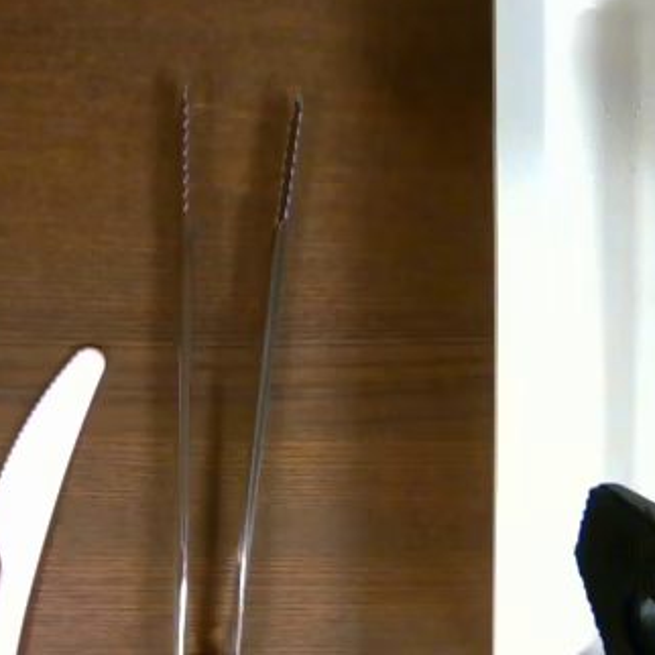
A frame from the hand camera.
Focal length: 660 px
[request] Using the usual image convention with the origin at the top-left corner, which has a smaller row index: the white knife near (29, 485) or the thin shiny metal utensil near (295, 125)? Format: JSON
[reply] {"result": "the thin shiny metal utensil"}
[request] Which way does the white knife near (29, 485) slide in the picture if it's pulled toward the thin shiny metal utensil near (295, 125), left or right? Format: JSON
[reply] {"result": "right"}
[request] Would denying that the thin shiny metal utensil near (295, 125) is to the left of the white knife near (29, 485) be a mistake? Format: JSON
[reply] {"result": "no"}
